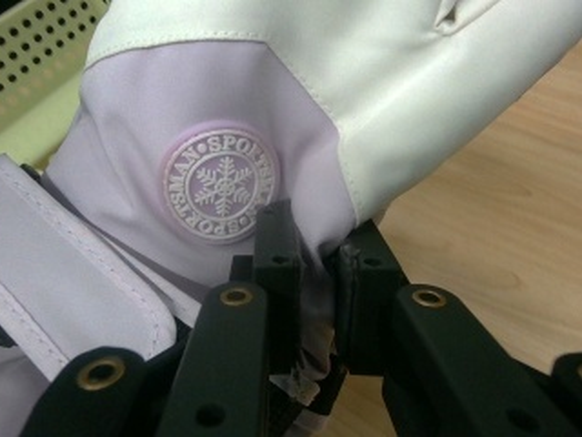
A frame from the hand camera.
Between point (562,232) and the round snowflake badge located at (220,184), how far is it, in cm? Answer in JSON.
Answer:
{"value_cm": 24.1}
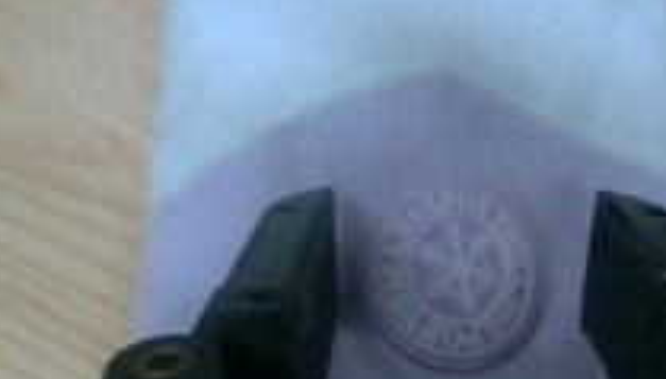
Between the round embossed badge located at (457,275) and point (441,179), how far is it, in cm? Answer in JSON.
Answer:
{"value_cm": 1.8}
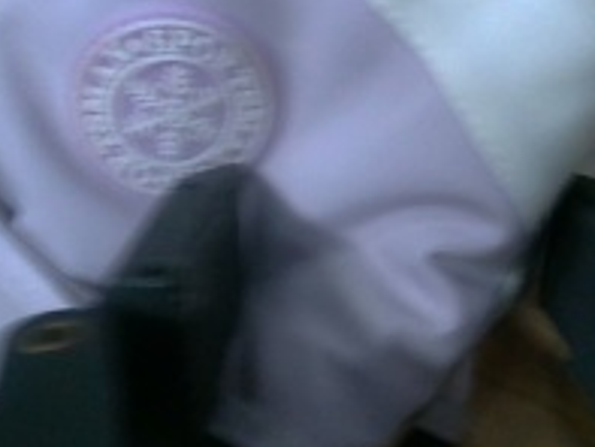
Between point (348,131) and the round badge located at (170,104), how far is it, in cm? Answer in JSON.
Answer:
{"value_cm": 2.6}
